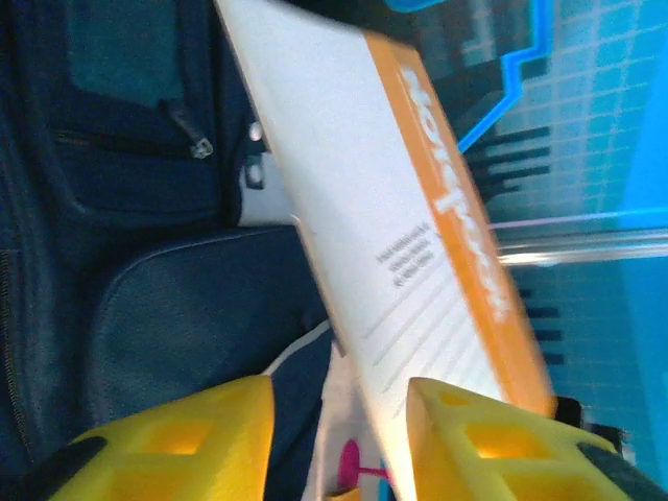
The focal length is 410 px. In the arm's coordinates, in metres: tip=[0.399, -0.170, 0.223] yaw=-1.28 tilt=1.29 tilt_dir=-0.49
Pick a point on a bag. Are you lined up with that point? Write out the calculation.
Bag: at (158, 314)
Going straight down, the gripper lands: left of the image
Gap right in the image ≈ 0.076 m
Gap up in the image ≈ 0.033 m
Image right, in the arm's axes = (cos(yaw), sin(yaw)) = (cos(-1.28), sin(-1.28)) = (0.287, -0.958)
Image up, in the arm's axes = (-sin(yaw), cos(yaw)) = (0.958, 0.287)
Move = gap right * image right + gap up * image up = 0.076 * (0.287, -0.958) + 0.033 * (0.958, 0.287) = (0.053, -0.063) m
Goal = tip + move = (0.399, -0.170) + (0.053, -0.063) = (0.452, -0.233) m
Length of the move = sqrt(0.053^2 + (-0.063)^2) = 0.082 m
Lined up (within 0.02 m)? 0.082 >= 0.02, so no
